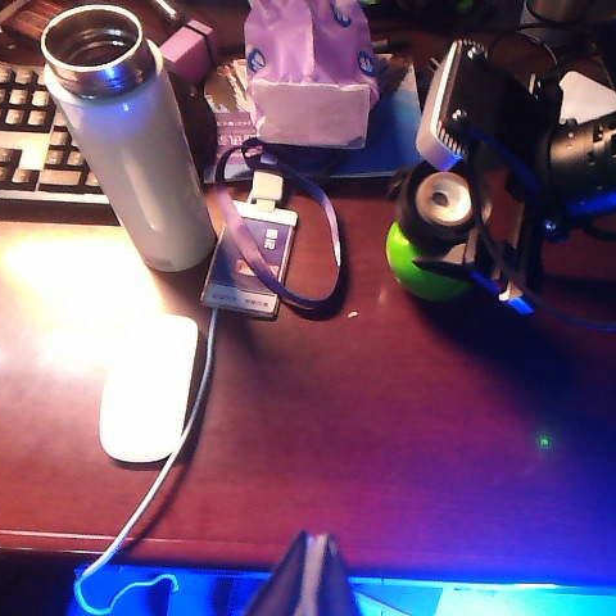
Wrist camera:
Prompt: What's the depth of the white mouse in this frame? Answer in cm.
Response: Its depth is about 42.0 centimeters.

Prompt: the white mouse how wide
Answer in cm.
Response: My estimate is 6.0 centimeters.

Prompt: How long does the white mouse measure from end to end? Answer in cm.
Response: Looks like 11.1 centimeters.

